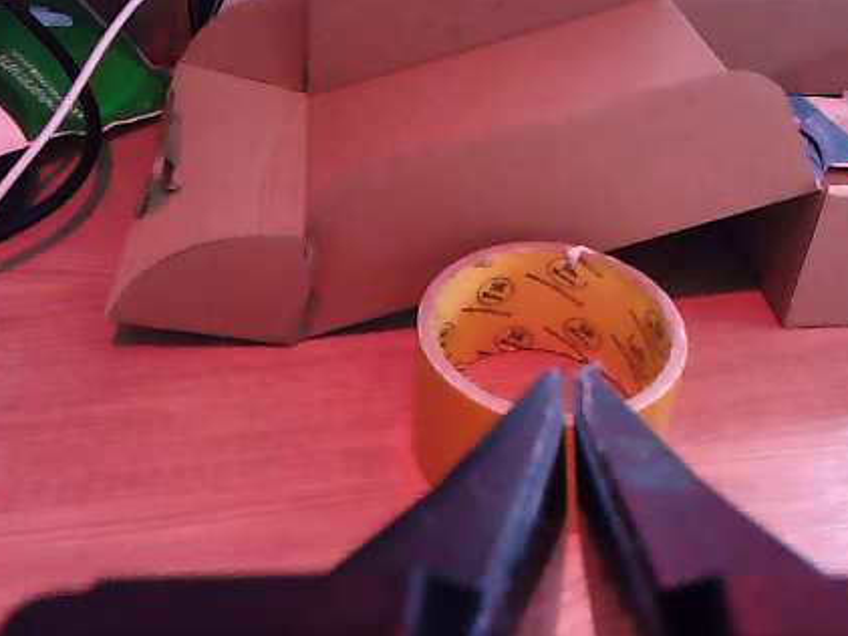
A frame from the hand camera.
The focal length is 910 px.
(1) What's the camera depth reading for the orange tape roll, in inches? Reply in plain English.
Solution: The range from the camera to the orange tape roll is 12.9 inches.
